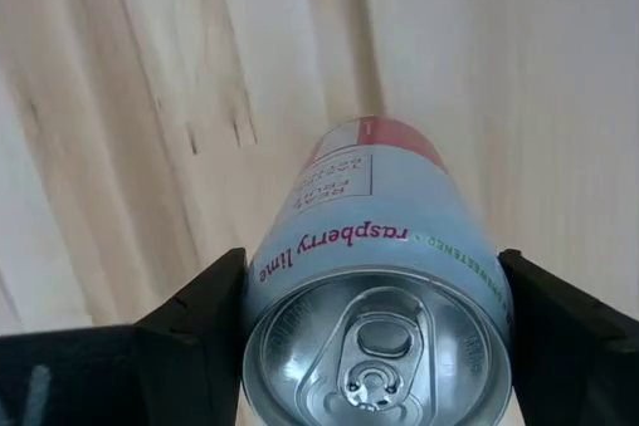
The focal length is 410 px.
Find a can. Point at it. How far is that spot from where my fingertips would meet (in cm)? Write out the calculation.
Where the fingertips would meet: at (377, 270), depth: about 10.9 cm
Can: at (379, 299), depth: about 8.1 cm
Forward = object depth - fingertip depth = 8.1 - 10.9 = -2.8 cm
Right of the fingertips: about -0.2 cm
Down from the fingertips: about 0.1 cm
Total distance = sqrt(forward^2 + right^2 + down^2) = sqrt((-2.8)^2 + (-0.2)^2 + 0.1^2) = 2.8 cm
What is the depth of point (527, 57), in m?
0.193
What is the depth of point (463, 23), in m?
0.189
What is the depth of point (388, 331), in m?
0.082
